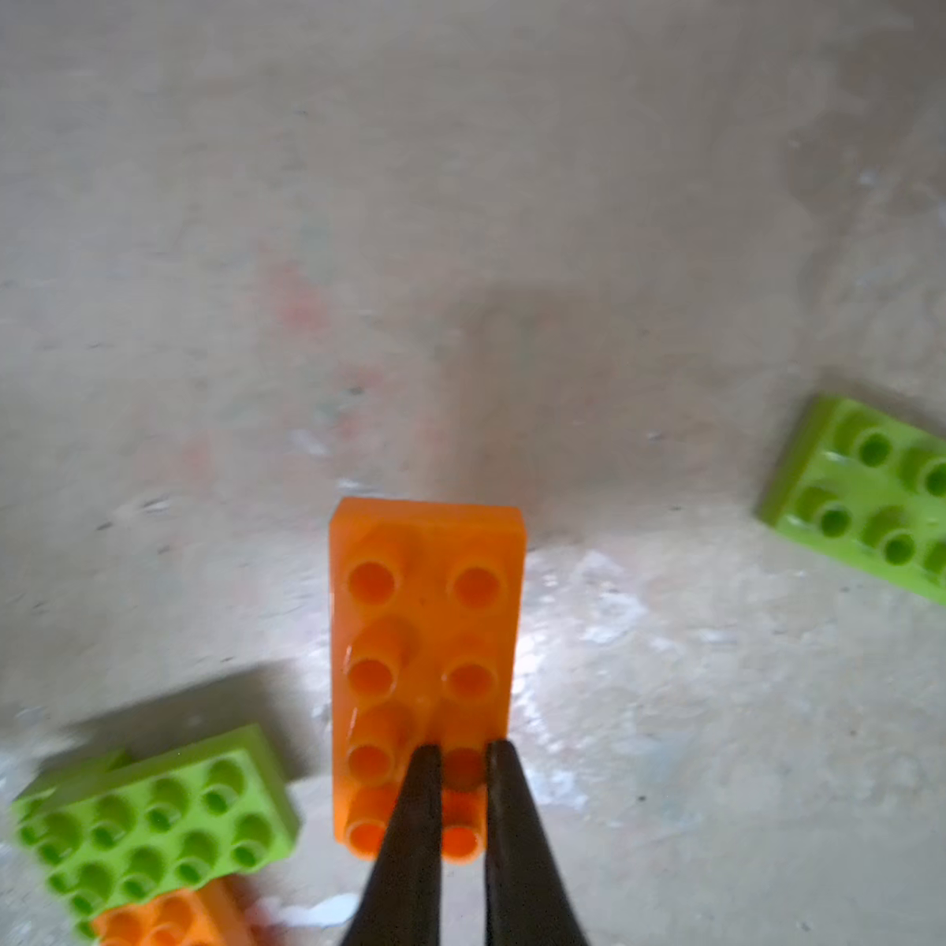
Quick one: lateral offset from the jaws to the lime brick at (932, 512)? 107 millimeters right
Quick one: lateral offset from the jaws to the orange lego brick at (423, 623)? 6 millimeters left
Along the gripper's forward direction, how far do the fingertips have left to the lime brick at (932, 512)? 43 millimeters
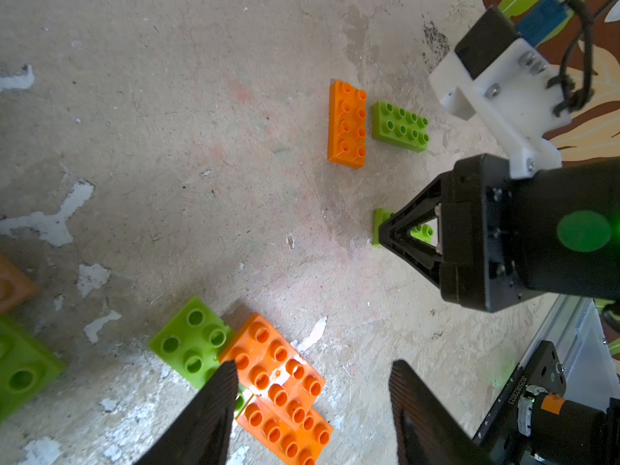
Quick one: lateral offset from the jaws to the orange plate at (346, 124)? 24 millimeters right
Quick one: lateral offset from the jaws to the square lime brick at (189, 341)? 70 millimeters left
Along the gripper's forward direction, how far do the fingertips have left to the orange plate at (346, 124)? 161 millimeters
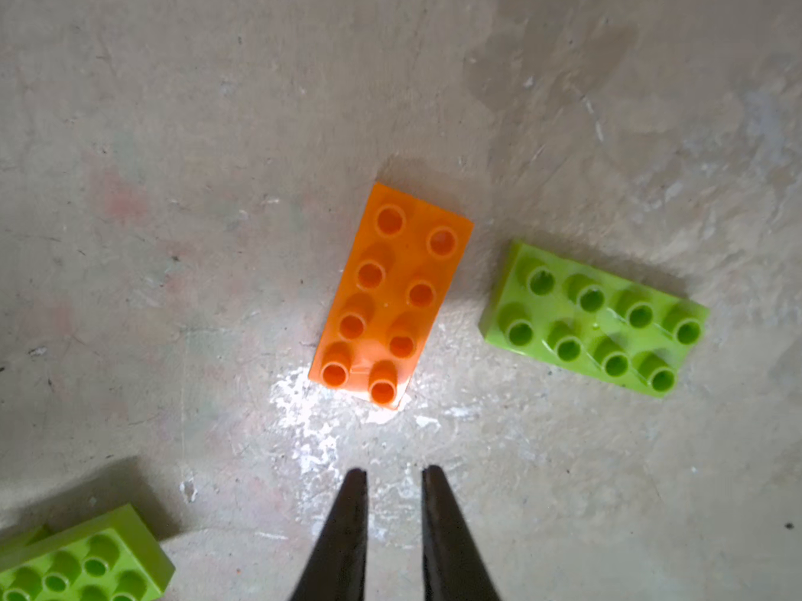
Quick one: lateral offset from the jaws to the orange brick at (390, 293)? 1 millimeter left
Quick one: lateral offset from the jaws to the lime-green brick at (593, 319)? 62 millimeters right
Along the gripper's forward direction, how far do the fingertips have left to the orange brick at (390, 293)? 43 millimeters
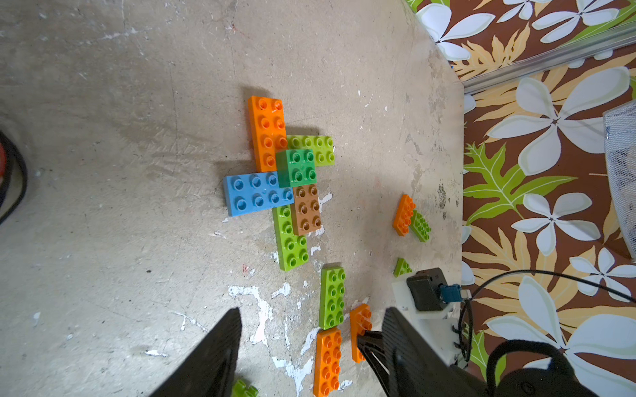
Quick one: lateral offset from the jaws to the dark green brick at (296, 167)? 17 millimeters left
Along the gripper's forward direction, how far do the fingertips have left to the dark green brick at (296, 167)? 131 millimeters
